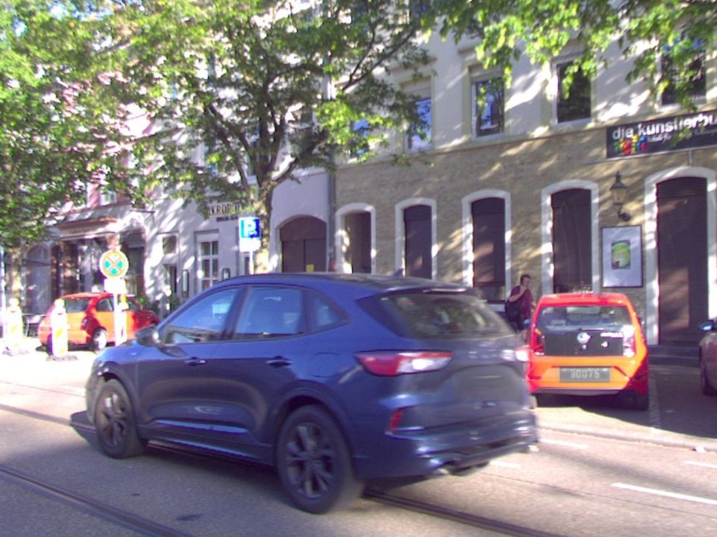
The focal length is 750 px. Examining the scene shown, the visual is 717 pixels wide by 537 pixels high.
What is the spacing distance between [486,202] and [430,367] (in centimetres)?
1353

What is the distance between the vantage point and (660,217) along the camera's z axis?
48.1 ft

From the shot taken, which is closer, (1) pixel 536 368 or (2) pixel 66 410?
(1) pixel 536 368

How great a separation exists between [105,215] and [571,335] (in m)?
28.2

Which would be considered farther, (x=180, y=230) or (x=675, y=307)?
(x=180, y=230)

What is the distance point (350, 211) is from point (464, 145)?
4093 millimetres

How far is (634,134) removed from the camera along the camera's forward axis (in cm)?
1500

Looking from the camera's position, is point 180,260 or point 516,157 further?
point 180,260

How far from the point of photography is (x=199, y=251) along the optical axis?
26.2 metres

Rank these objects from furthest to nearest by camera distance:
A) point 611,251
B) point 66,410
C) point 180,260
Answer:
point 180,260 > point 611,251 > point 66,410

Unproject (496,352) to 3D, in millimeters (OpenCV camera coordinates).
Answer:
(813, 476, 4343)

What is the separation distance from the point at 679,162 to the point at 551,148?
9.49 ft

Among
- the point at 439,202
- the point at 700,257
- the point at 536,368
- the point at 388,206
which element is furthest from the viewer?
the point at 388,206

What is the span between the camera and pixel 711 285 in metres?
13.8

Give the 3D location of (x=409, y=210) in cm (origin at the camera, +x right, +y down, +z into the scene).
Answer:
(134, -144, 1923)

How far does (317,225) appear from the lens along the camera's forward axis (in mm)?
21848

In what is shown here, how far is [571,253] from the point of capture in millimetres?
16075

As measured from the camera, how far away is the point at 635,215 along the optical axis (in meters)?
14.9

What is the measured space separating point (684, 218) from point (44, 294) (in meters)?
29.3

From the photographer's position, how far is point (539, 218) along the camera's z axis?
54.2 feet

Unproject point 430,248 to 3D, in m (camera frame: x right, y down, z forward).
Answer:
(1.81, -0.47, 18.53)

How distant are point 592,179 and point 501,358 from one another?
40.1 ft

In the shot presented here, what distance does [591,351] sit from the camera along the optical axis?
4.92 metres
